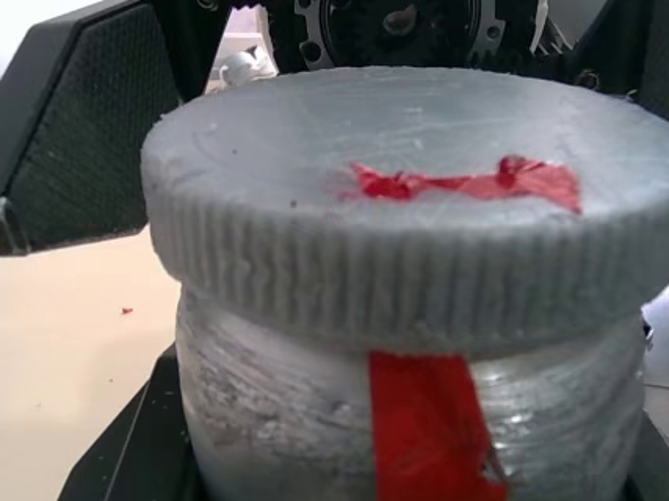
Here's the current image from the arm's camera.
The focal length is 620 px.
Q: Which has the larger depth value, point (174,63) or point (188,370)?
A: point (174,63)
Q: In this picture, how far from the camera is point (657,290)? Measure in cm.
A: 5.6
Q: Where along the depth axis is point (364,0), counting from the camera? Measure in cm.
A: 11.4
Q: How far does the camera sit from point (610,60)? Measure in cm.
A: 9.8
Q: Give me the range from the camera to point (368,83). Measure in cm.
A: 7.6
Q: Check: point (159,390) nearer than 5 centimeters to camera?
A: Nope.
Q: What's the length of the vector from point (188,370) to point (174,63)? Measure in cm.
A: 5.6
